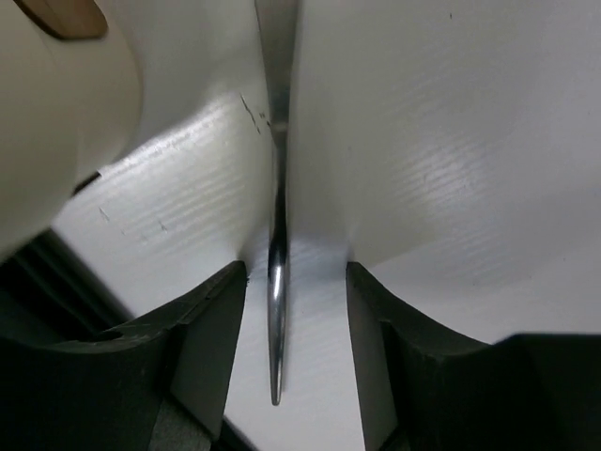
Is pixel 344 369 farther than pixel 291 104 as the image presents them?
Yes

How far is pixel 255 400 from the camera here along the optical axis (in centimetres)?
18.9

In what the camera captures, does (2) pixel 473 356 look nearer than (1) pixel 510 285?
Yes

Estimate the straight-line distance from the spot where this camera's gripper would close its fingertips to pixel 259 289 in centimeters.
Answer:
1.8

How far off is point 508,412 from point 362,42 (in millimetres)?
102

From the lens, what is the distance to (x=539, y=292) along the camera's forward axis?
15.2 centimetres

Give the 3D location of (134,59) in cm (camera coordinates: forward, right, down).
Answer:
(11.0, -5.3, -4.9)

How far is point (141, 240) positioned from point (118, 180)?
0.081 feet

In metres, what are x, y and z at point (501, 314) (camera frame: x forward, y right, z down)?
(0.158, 0.083, 0.040)

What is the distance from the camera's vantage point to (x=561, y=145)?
0.399ft

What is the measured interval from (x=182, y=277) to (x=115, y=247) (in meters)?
0.028

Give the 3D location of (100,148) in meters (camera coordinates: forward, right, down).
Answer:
(0.100, -0.057, -0.020)

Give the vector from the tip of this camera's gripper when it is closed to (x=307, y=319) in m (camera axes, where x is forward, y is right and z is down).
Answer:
(0.012, 0.005, 0.023)

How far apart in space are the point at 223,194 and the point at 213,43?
0.049 meters

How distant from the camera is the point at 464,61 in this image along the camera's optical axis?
0.110 metres

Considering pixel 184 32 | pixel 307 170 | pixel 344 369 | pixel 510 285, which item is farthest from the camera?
pixel 344 369

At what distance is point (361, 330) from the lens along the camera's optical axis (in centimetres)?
10.6

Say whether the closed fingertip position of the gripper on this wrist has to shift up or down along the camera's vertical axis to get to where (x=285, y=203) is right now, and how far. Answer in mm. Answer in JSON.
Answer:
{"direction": "up", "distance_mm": 26}

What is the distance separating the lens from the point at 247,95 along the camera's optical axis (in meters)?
0.115

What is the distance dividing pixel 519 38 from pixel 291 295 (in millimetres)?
119

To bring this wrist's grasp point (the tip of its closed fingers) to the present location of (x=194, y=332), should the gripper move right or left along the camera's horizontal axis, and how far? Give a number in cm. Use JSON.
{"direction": "left", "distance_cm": 2.1}

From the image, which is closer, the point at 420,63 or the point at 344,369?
the point at 420,63

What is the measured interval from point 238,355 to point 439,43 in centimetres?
15.0

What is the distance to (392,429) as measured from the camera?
69 millimetres

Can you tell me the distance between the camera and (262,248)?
14.3 centimetres

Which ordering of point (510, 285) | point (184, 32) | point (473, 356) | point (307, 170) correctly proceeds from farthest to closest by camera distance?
1. point (510, 285)
2. point (307, 170)
3. point (184, 32)
4. point (473, 356)

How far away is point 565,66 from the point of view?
0.110 metres
